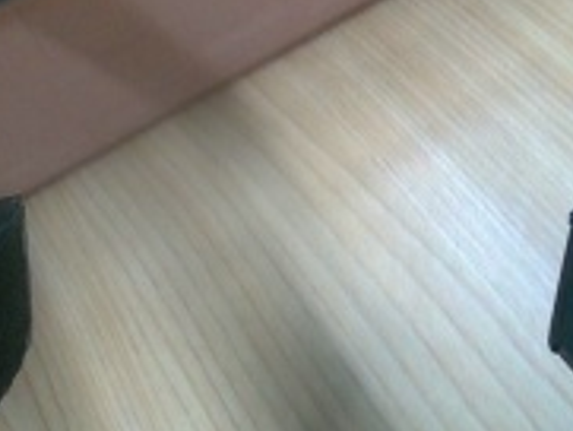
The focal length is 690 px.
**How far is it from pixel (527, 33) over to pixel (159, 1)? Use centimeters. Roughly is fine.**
Approximately 12 centimeters.

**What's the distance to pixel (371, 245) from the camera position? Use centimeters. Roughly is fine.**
Approximately 19 centimeters.

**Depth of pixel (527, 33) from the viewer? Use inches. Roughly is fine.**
Approximately 9 inches.

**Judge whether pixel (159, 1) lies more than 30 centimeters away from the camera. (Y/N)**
N.

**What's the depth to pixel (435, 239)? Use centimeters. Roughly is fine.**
Approximately 19 centimeters.

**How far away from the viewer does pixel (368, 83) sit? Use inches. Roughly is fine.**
Approximately 9 inches.

